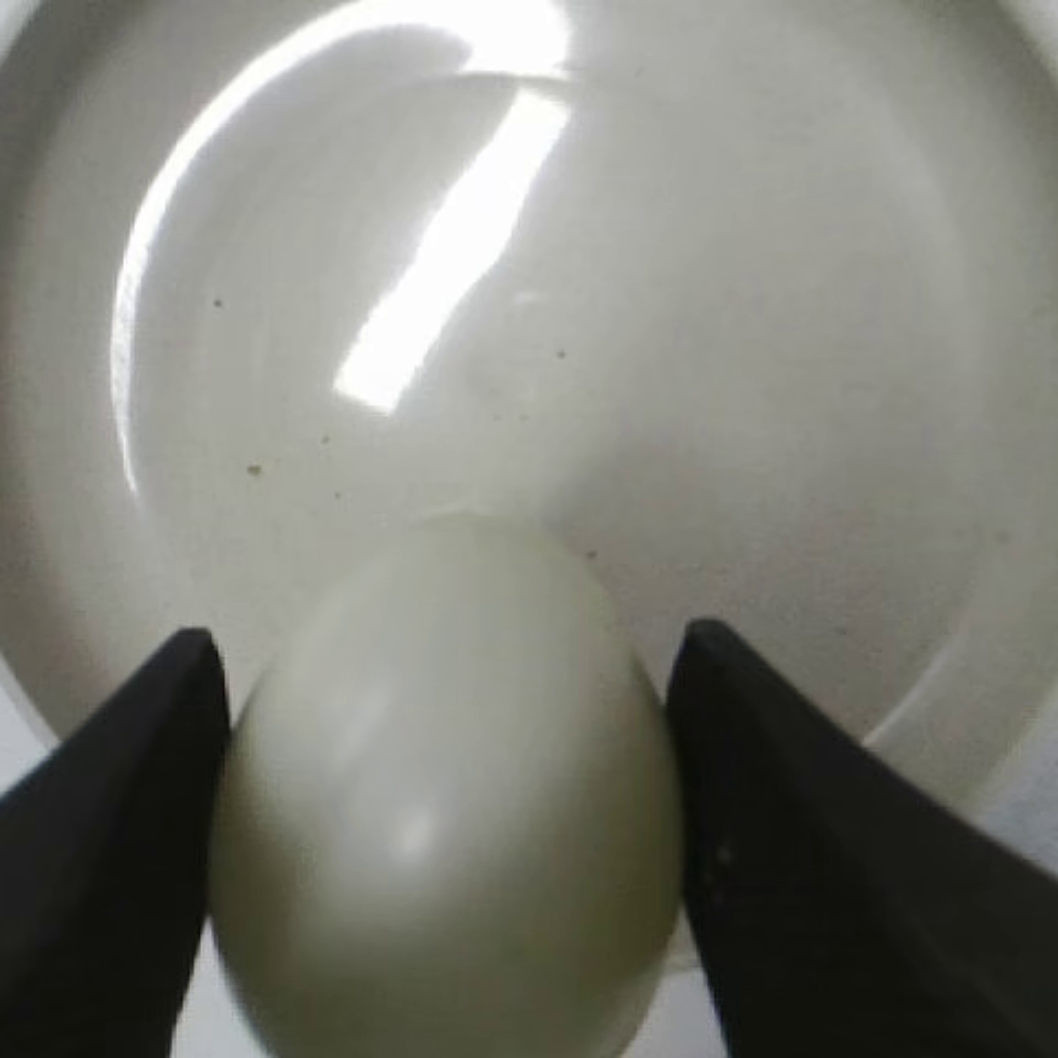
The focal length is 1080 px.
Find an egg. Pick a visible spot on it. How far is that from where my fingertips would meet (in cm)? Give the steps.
Where the fingertips would meet: pixel (452, 715), depth ≈ 12.1 cm
Egg: pixel (446, 854), depth ≈ 8.8 cm
Forward = object depth − fingertip depth = 8.8 − 12.1 = -3.3 cm
Right of the fingertips ≈ 0.0 cm
Down from the fingertips ≈ 0.4 cm
Total distance = √(forward² + right² + down²) = √((-3.3)² + 0.0² + 0.4²) = 3.3 cm
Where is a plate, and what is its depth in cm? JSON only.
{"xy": [735, 292], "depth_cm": 18.2}
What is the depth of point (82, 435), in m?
0.203
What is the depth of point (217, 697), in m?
0.111
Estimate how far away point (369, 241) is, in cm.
19.1
